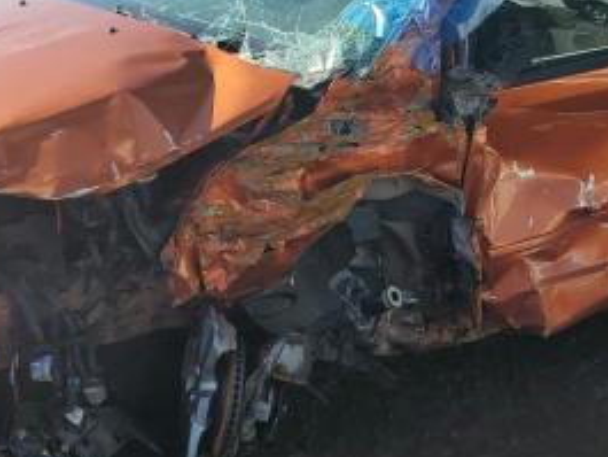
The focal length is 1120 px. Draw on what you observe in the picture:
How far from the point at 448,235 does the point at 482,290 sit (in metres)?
0.20

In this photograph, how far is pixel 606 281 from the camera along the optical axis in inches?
143

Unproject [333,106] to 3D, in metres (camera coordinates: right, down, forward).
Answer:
(0.08, -0.33, 3.00)

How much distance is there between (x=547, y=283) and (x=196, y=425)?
1.18m

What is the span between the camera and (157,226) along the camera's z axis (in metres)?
2.99

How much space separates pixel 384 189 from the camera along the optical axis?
3.11 metres

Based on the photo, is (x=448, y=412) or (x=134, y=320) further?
(x=448, y=412)

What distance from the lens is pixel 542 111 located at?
3.30 meters

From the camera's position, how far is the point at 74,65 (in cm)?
312

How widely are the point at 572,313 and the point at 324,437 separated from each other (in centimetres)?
89

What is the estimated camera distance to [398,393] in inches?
148

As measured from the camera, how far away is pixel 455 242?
3.27m

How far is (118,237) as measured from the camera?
300 cm

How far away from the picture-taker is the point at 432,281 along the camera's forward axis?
3332 mm

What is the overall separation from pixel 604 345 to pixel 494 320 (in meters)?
0.90

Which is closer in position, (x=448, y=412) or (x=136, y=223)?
(x=136, y=223)

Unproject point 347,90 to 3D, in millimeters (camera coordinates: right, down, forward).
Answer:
(119, -372, 3012)

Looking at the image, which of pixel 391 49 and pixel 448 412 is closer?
pixel 391 49

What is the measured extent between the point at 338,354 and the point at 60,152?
1.04 metres

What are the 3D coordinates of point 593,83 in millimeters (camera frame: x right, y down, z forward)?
(896, -448, 3412)
